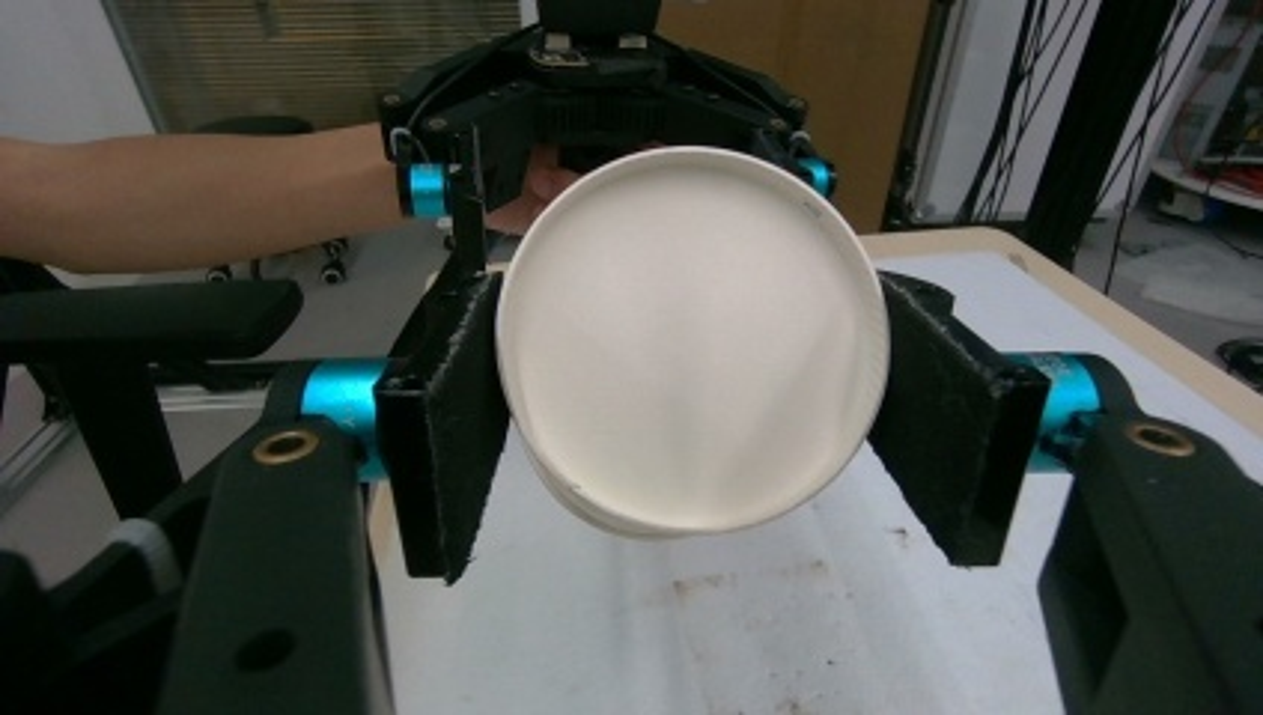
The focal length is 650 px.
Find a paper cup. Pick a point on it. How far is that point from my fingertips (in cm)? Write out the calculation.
Where the fingertips would meet: pixel (682, 394), depth ≈ 11.2 cm
Paper cup: pixel (695, 338), depth ≈ 9.6 cm
Ahead = object depth − fingertip depth = 9.6 − 11.2 = -1.6 cm
Right of the fingertips ≈ 0.1 cm
Down from the fingertips ≈ -0.9 cm
Total distance = √(ahead² + right² + down²) = √((-1.6)² + 0.1² + (-0.9)²) = 1.8 cm
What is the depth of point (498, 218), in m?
0.290
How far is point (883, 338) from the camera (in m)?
0.091
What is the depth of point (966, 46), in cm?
183.1
